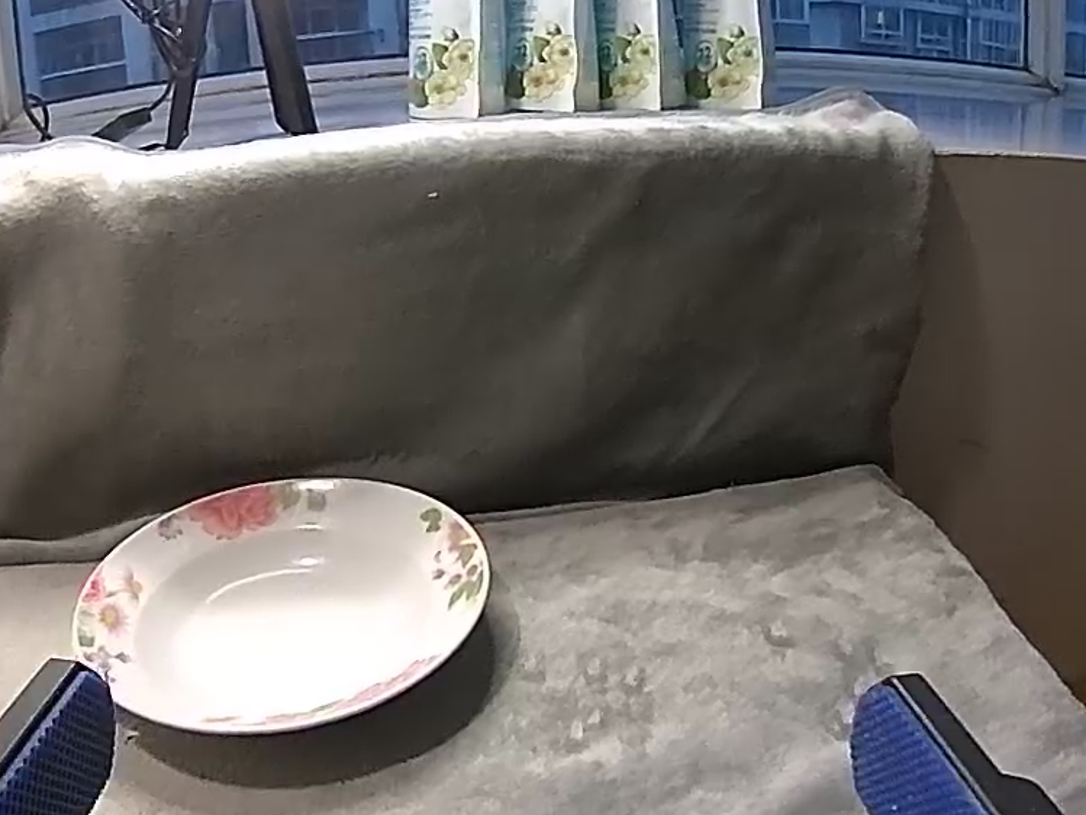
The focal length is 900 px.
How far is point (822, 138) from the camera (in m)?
0.412
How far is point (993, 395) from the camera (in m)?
0.486
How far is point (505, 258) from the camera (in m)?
0.418
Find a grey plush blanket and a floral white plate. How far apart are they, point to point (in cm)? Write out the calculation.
Grey plush blanket: at (63, 340), depth ≈ 40.5 cm
Floral white plate: at (264, 608), depth ≈ 39.2 cm
Offset in the image plane ≈ 16.4 cm
Depth offset = 40.5 − 39.2 = 1.3 cm
Straight-line distance = √(offset in the image plane² + depth offset²) = √(16.4² + 1.3²) = 16.5 cm
